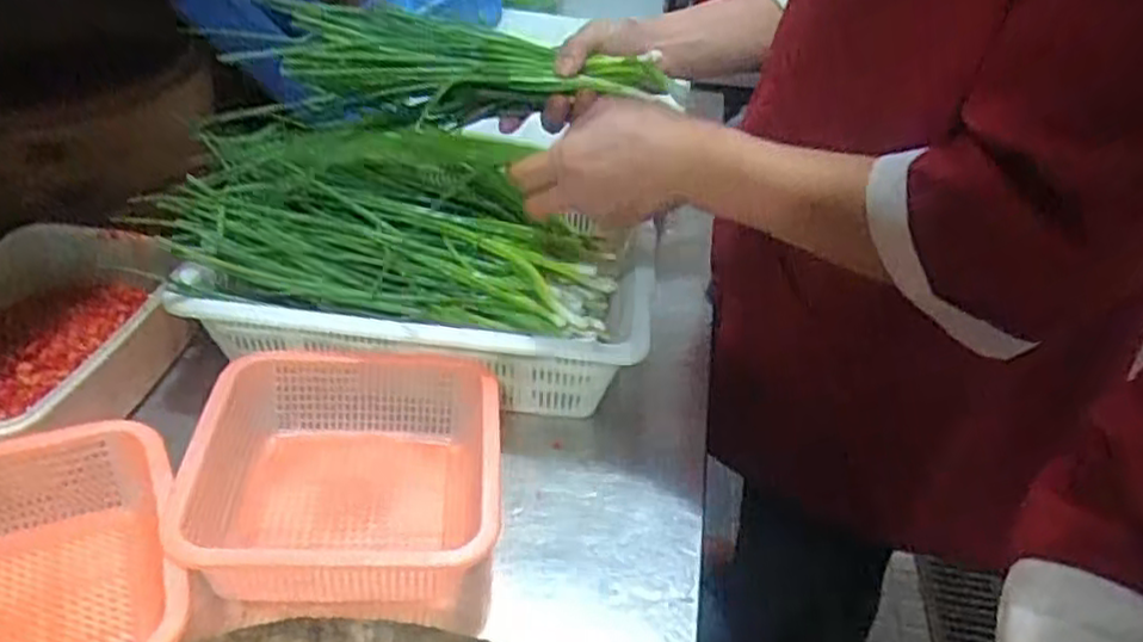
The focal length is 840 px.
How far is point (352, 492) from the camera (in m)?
0.566
